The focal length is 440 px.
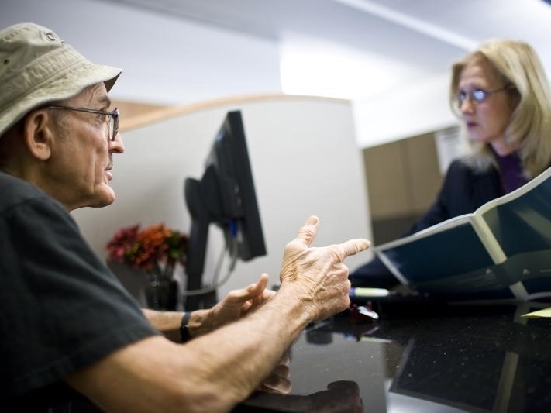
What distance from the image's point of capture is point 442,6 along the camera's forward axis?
3162mm

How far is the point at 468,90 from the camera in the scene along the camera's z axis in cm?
133

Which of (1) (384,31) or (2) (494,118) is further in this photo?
(1) (384,31)

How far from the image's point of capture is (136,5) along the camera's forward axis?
9.90ft

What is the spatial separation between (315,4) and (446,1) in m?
0.91

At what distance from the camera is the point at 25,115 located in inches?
25.0

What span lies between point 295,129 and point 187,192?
518 millimetres

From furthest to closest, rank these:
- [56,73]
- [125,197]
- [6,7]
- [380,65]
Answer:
[380,65] → [6,7] → [125,197] → [56,73]

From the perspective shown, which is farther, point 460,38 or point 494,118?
point 460,38

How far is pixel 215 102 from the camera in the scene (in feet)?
5.52

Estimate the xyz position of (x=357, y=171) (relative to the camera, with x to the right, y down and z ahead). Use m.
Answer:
(0.34, -0.15, 1.85)

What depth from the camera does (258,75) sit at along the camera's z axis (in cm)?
407

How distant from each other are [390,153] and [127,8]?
2.09 metres

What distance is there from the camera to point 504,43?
1.28m

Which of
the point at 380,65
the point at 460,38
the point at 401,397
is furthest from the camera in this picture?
the point at 380,65

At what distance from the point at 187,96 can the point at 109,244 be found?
2745mm

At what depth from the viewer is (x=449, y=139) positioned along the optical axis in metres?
2.91

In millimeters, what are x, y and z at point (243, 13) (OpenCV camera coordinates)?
(-234, -1419, 3249)

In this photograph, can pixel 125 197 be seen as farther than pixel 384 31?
No

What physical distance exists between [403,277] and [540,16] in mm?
1450

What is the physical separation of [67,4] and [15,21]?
399 mm

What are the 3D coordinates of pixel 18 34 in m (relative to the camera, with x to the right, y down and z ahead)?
(-0.39, -0.26, 0.67)

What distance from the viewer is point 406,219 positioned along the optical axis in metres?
3.20
